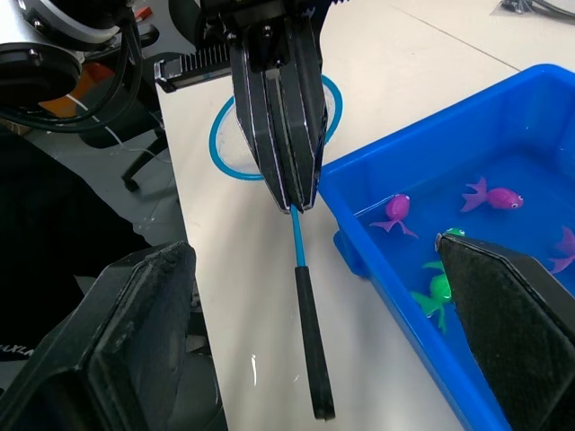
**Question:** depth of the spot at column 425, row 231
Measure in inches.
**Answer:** 10.6 in

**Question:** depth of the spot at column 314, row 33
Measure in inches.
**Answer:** 5.7 in

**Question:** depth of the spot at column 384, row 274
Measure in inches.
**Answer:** 7.5 in

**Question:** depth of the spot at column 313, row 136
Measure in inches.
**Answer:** 5.3 in

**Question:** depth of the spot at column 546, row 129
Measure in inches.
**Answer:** 10.5 in

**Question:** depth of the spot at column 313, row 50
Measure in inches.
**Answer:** 5.6 in

